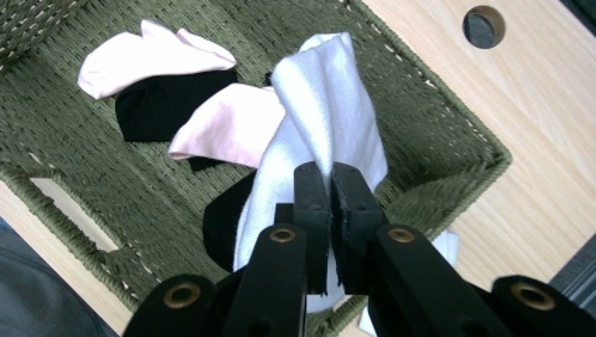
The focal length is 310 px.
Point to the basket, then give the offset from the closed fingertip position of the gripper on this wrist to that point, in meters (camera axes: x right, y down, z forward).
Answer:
(437, 148), offset (0.118, -0.025, 0.163)

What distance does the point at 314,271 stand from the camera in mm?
79

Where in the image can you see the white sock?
(331, 118)

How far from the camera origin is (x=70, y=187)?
0.819 ft

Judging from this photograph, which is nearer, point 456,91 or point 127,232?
point 127,232

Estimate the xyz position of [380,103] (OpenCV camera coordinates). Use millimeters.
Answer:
(82, -64, 301)

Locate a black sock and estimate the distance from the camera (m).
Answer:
(160, 103), 0.306 m

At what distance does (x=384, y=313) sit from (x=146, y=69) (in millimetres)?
312

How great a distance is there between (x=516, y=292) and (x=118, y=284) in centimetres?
22.6

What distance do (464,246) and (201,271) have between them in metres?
0.282

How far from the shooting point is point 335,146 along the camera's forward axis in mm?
131

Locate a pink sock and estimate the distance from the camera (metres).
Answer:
(155, 58), 0.300 metres

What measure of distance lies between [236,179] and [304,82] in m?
0.222

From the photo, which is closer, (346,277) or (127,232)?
(346,277)

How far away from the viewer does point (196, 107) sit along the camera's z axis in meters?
0.306

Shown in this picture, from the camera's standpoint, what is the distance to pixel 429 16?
0.335 metres

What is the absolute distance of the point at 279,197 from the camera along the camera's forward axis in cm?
12.4

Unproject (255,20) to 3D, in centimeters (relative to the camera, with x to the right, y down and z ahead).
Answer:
(-4.5, -15.8, 32.5)

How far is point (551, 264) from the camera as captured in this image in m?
0.334

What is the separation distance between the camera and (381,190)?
32.2 centimetres

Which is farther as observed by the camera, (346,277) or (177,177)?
(177,177)
